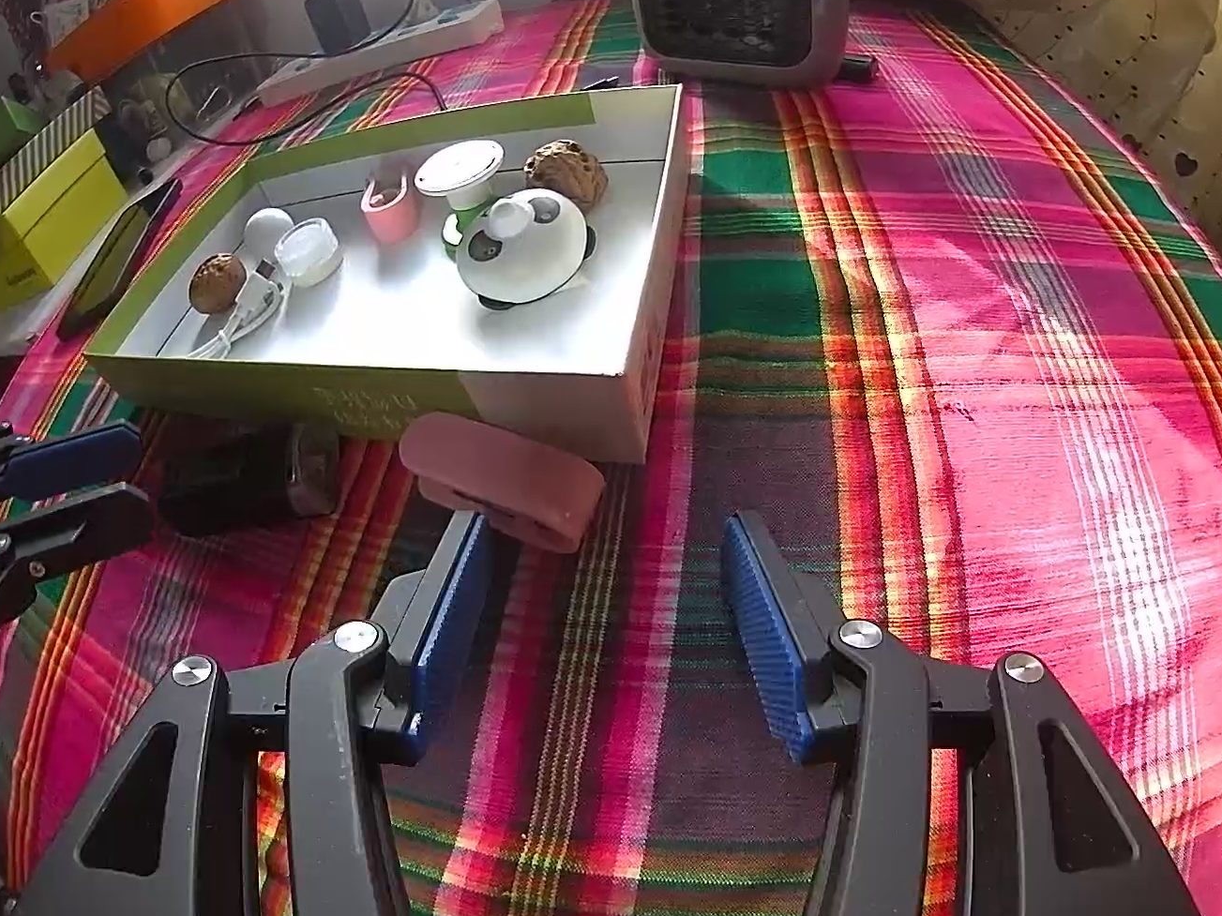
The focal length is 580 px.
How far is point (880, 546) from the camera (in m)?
0.117
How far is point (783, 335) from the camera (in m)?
0.161
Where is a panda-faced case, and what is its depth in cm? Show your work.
Position in the image: (521, 250)
Opposite edges: (470, 290), (576, 206)
Apparent span = √((576 - 470)² + (290 - 206)²) = 135 px
True span ≈ 4.5 cm
Distance from the camera = focal length · true span / apparent span = 580 · 4.5 / 135 = 19.3 cm
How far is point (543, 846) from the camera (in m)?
0.087
